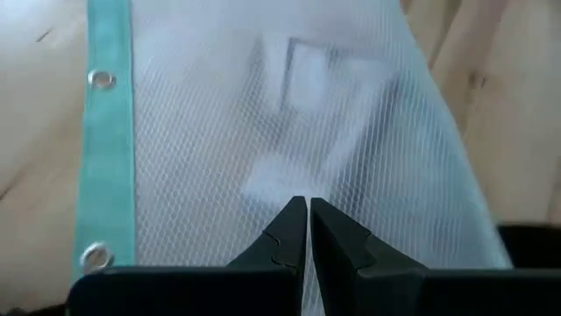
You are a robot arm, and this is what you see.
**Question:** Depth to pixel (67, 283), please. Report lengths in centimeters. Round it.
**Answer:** Pixel (67, 283) sits about 15 centimeters away.

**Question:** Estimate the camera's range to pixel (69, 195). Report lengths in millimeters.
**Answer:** The depth is 171 millimeters.

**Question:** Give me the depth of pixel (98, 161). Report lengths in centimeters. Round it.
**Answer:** It's 17 centimeters away.

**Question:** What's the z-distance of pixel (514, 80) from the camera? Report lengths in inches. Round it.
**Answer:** Maybe 11 inches.

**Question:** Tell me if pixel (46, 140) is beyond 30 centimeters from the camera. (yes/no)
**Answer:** No

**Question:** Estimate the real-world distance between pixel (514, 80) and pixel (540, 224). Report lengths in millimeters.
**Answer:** About 136 millimeters apart.

